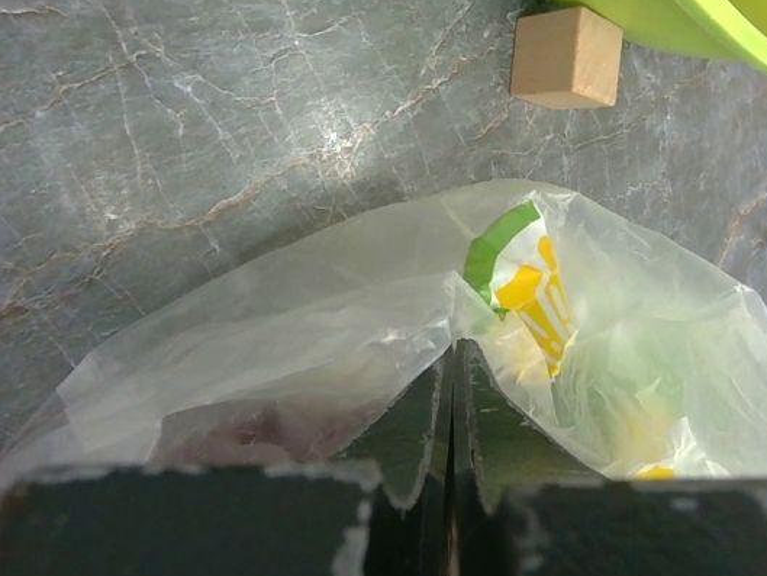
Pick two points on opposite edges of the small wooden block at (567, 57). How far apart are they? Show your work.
Real size ~ 4.0 cm
Opposite edges: (513, 52), (619, 63)
Apparent size = sqrt((619 - 513)**2 + (63 - 52)**2) = 107 px
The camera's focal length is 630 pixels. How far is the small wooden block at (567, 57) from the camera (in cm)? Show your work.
Depth = focal length * real size / apparent size = 630 * 4.0 / 107 = 23.6 cm
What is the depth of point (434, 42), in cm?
21.4
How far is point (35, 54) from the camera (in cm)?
13.3
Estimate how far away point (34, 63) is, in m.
0.133
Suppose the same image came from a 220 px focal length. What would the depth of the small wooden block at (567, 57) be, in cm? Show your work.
Depth = focal length * real size / apparent size = 220 * 4.0 / 107 = 8.2 cm
